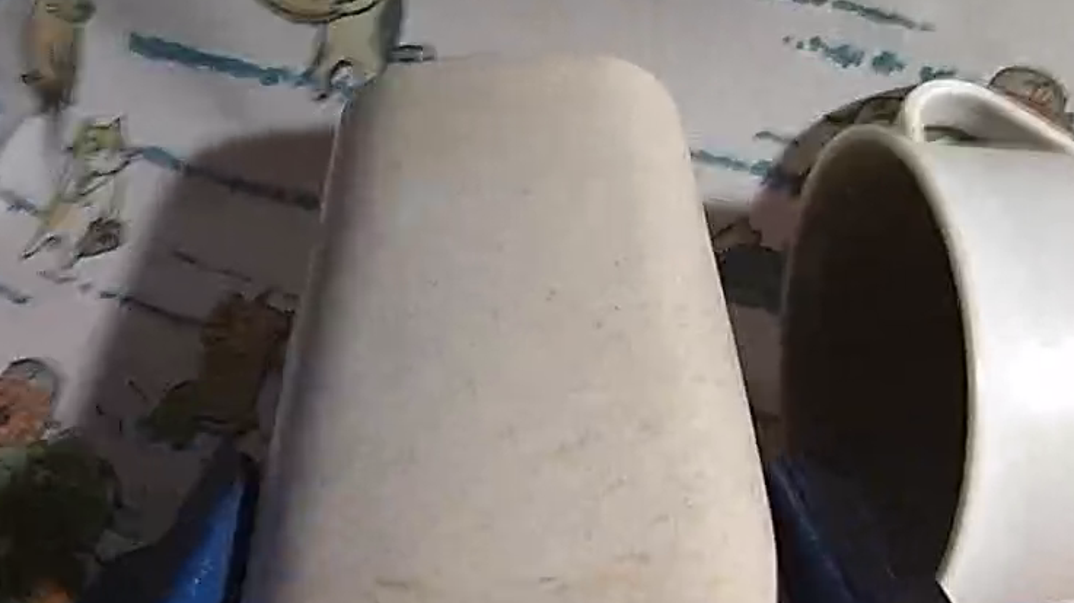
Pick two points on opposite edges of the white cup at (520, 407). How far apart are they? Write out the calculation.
Real size ≈ 5.9 cm
Edge pixels: (279, 407), (746, 407)
Size in the image = 746 - 279 = 467 px
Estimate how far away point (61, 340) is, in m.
0.19
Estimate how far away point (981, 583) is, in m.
0.10
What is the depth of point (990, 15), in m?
0.16
